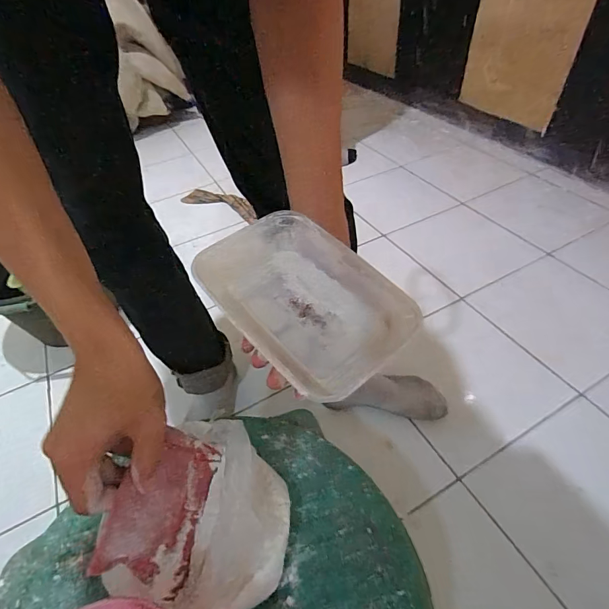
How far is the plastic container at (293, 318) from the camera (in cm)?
32.5
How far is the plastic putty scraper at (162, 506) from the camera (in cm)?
32.0
